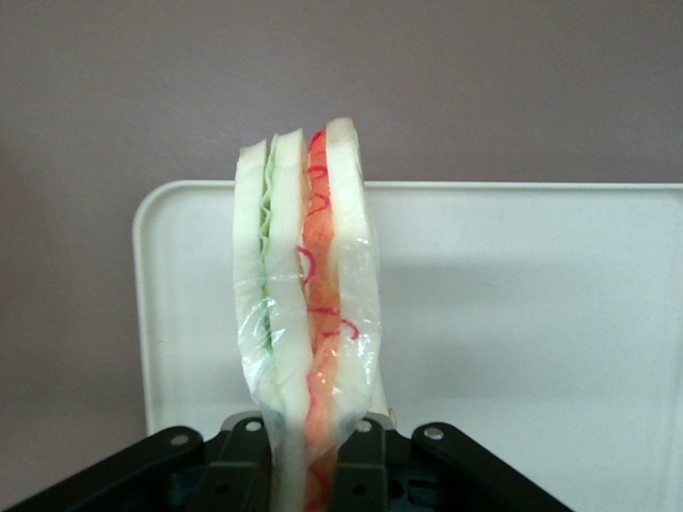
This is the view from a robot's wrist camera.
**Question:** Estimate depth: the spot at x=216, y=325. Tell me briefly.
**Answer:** From where the picture was taken, the spot at x=216, y=325 is about 27.2cm away.

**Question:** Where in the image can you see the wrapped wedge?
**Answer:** x=304, y=310

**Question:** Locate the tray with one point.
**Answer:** x=512, y=319

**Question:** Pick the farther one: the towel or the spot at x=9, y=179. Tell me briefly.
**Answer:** No towel in view, so I can't say.

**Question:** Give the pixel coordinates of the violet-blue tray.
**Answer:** I can't tell, because I don't see any violet-blue tray.

